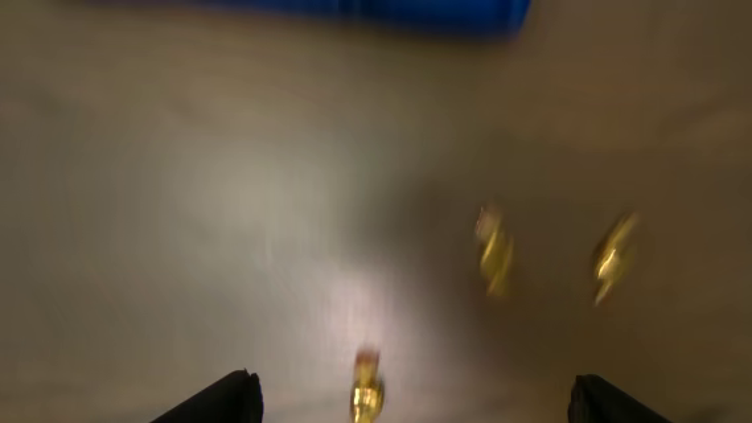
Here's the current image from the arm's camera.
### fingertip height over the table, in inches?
7.3 inches.

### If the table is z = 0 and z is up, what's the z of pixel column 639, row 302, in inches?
0.0 inches.

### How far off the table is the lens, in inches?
11.1 inches.

